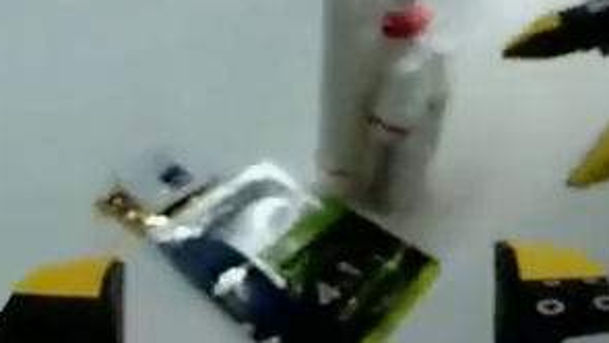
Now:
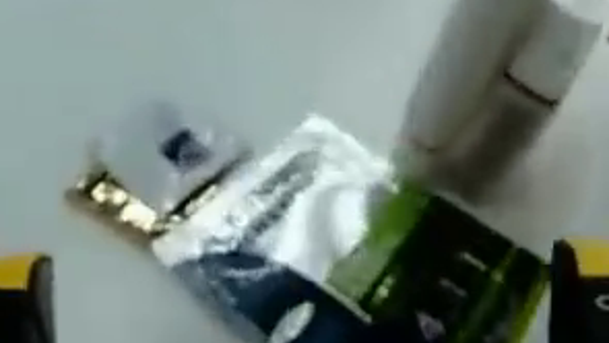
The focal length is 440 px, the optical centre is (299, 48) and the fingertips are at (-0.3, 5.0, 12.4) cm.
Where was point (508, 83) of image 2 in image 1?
[373, 121]
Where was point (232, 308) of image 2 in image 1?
[193, 270]
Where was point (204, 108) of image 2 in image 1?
[191, 152]
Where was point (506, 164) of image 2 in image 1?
[391, 182]
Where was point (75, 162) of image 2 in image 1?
[101, 182]
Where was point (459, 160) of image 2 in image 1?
[370, 181]
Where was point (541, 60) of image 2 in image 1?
[390, 101]
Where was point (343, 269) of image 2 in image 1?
[269, 251]
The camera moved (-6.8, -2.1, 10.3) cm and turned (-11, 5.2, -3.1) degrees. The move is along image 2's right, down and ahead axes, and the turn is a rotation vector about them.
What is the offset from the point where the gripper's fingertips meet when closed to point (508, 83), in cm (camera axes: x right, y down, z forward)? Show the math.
Same point in image 1: (373, 121)
Lens distortion: too large to triangulate
Depth by eye ≈ 16.8 cm
Right of the camera ≈ 8.7 cm
Down from the camera ≈ 1.5 cm
From the fingertips = (right, down, depth) − fingertips = (8.7, 1.5, 16.8) − (-0.3, 5.0, 12.4) = (9.0, -3.5, 4.4) cm
Between the fingers? no
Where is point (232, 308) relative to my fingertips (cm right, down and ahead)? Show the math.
Same point in image 1: (193, 270)
Lens distortion: large, but it has little effect on this depth
With the camera's turn undone = (193, 270) rotated by (11, -5.2, 3.1) degrees = (150, 170)
Disparity in y = 170 − 308 = -138 px
Pixels from centre = 170 − 48 = 122 px
Depth = (focal length × move down − pixels from centre × move ahead) ÷ disparity = (440 × (-2.1) − 122 × 10.3) ÷ (-138) = (-924 − 1256.6) ÷ (-138) = -2180.6 ÷ (-138) = 15.8 cm
Right of the camera ≈ -2.8 cm
Down from the camera ≈ 10.8 cm
From the fingertips = (right, down, depth) − fingertips = (-2.8, 10.8, 15.8) − (-0.3, 5.0, 12.4) = (-2.5, 5.8, 3.4) cm
Between the fingers? no
